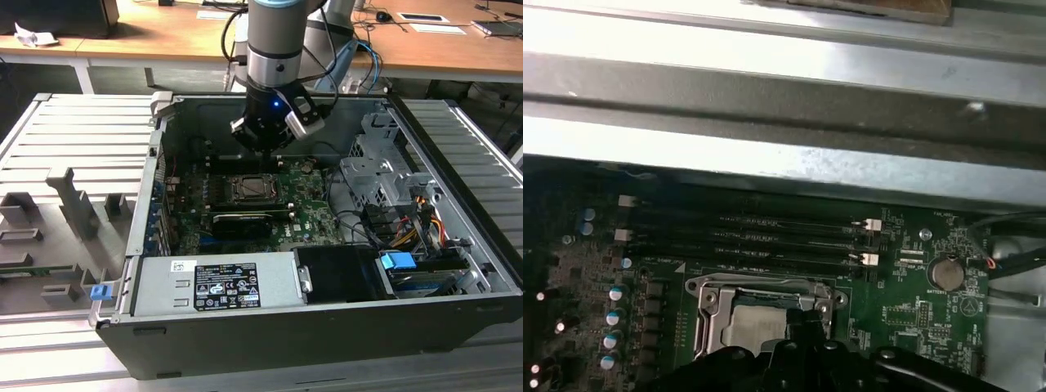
Prompt: Tell me how far into the scene the surface at (716, 204) sits, measured from the camera. (Unit: inches) Use a full sentence.
Response: As far as I can tell, the surface at (716, 204) is 8.2 in from the camera.

Prompt: What depth does the camera see the coin battery at (947, 275) at? (Unit: inches) Use a full sentence.
Response: From the lens, the coin battery at (947, 275) is about 8.0 in away.

Prompt: Depth reading at the surface at (710, 229)? (Unit: inches) Use a full sentence.
Response: Measured from the camera, the surface at (710, 229) is 8.1 in away.

Prompt: Please tell me the depth of the surface at (988, 267) as seen from the camera. (Unit: inches) Use a full sentence.
Response: The photo places the surface at (988, 267) at a depth of 8.3 in.

Prompt: How much more remote from the camera is the surface at (1003, 55) than the surface at (838, 202)? (Unit: inches) Use a full sentence.
Response: Relative to the surface at (838, 202), the surface at (1003, 55) is further back by 1.4 in.

Prompt: I'd like the distance from the camera to the surface at (630, 246). (Unit: inches) Use a full sentence.
Response: Along the camera's viewing axis, the surface at (630, 246) is 7.7 in out.

Prompt: Where along the depth axis is the surface at (861, 221), counting from the camera? (Unit: inches) Use a full sentence.
Response: Seen from the camera, the surface at (861, 221) lies at a depth of 8.1 in.

